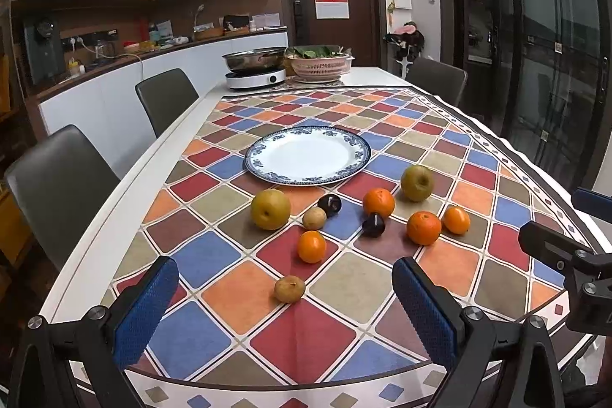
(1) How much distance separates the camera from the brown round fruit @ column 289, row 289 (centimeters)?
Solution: Approx. 21.7 centimetres
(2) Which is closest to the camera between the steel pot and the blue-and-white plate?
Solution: The blue-and-white plate
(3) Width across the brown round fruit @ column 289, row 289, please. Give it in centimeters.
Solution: Approx. 2.8 centimetres
